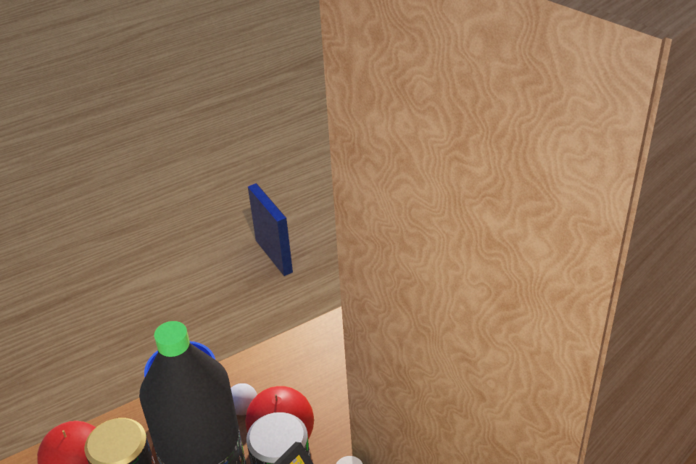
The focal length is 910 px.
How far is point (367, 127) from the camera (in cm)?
69.7
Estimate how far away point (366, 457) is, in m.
1.00
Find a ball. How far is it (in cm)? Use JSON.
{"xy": [242, 397], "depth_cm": 112.6}
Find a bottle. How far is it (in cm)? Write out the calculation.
Location: (189, 403)
Edges: (141, 406), (230, 387)
Span in the image = √((230 - 141)² + (406 - 387)²) = 91 px
Physical span ≈ 8.6 cm
Depth = focal length · physical span / span in the image = 910 · 8.6 / 91 = 86.0 cm
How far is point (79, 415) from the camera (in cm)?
235.8
